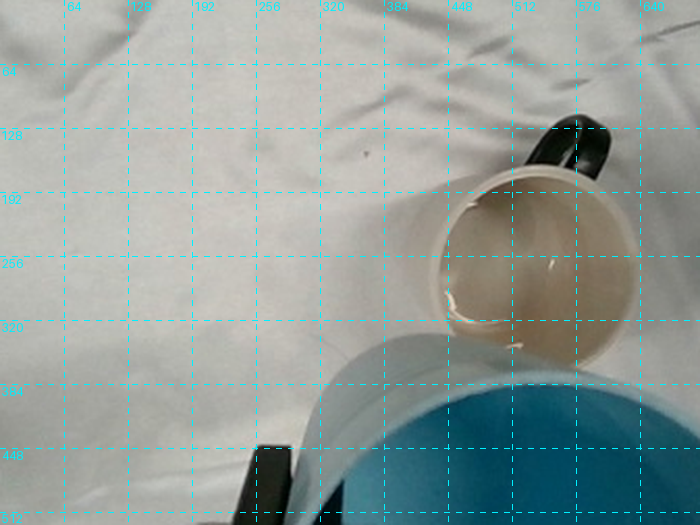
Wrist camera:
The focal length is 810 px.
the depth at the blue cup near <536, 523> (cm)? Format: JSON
{"answer_cm": 20.2}
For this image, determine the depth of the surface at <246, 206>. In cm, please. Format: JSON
{"answer_cm": 41.6}
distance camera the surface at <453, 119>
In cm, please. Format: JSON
{"answer_cm": 42.2}
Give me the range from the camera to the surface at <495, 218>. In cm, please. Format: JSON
{"answer_cm": 42.4}
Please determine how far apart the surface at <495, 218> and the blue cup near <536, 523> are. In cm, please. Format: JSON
{"answer_cm": 24.1}
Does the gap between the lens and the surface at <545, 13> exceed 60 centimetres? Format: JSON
{"answer": false}
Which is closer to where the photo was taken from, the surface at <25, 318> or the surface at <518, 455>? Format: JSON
{"answer": "surface at <518, 455>"}
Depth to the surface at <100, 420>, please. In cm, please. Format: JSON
{"answer_cm": 42.2}
